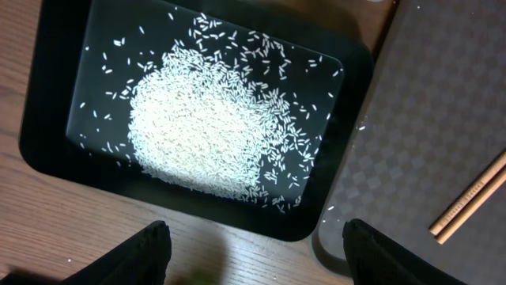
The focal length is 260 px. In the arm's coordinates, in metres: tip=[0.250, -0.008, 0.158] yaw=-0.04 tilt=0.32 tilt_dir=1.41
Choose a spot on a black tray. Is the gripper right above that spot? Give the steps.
Black tray: pixel (57, 157)
Where the gripper would land: (247, 152)
Error right in the picture ≈ -0.182 m
Error up in the picture ≈ -0.003 m
Picture right, in the arm's axes = (cos(yaw), sin(yaw)) = (cos(-0.04), sin(-0.04)) = (0.999, -0.040)
Picture up, in the arm's axes = (-sin(yaw), cos(yaw)) = (0.040, 0.999)
Move = error right × picture right + error up × picture up = -0.182 × (0.999, -0.040) + (-0.003) × (0.040, 0.999) = (-0.182, 0.004) m
Goal = tip + move = (0.250, -0.008) + (-0.182, 0.004) = (0.068, -0.004) m
Distance to move = √((-0.182)² + 0.004²) = 0.182 m
Lined up (within 0.02 m)? 0.182 ≥ 0.02, so no
